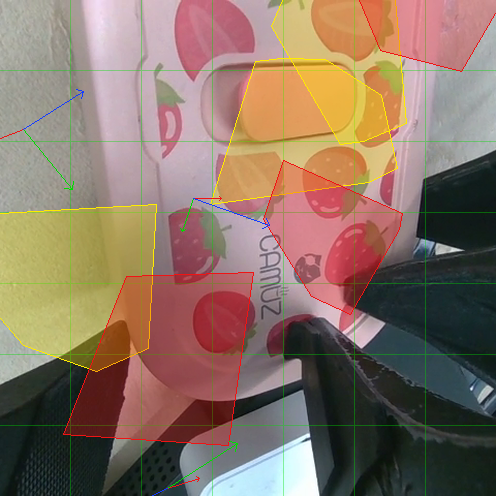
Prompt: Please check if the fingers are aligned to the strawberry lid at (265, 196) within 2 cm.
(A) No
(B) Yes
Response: A

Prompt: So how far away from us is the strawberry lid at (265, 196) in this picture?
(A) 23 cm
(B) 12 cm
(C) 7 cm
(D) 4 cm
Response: B

